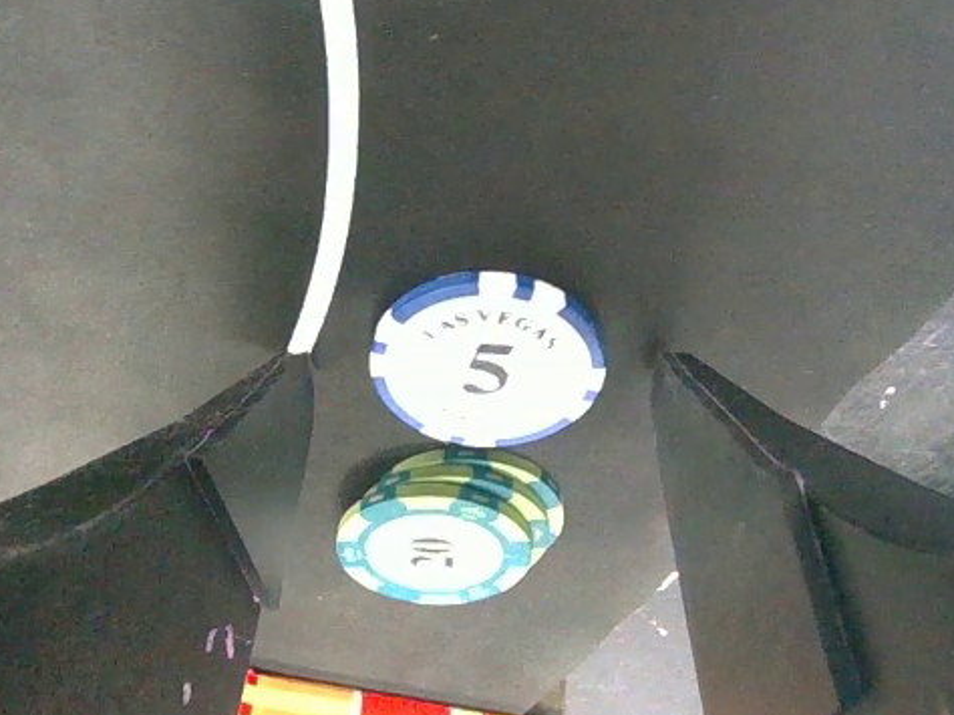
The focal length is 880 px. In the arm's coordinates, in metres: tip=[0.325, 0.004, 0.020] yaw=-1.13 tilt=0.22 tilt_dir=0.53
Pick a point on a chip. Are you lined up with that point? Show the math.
Chip: at (488, 345)
Going straight down, the gripper lands at: (481, 366)
Error right in the picture ≈ 0.001 m
Error up in the picture ≈ 0.004 m
Picture right, in the arm's axes = (cos(yaw), sin(yaw)) = (cos(-1.13), sin(-1.13)) = (0.427, -0.904)
Picture up, in the arm's axes = (-sin(yaw), cos(yaw)) = (0.904, 0.427)
Move = error right · picture right + error up · picture up = 0.001 · (0.427, -0.904) + 0.004 · (0.904, 0.427) = (0.004, 0.001) m
Goal = tip + move = (0.325, 0.004) + (0.004, 0.001) = (0.329, 0.005) m
Length of the move = √(0.004² + 0.001²) = 0.004 m
Lined up (within 0.02 m)? 0.004 < 0.02, so yes
